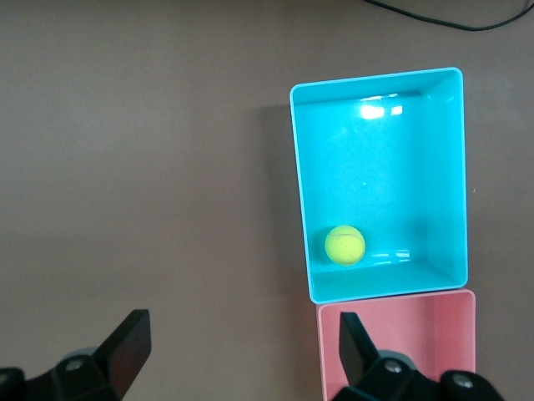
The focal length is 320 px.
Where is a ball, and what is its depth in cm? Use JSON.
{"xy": [345, 245], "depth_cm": 51.0}
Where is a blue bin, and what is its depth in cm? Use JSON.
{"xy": [379, 288], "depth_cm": 49.4}
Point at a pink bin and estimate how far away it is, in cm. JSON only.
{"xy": [400, 333], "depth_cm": 58.8}
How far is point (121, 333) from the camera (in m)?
0.13
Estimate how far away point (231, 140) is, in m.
0.55
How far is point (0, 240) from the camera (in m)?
0.56
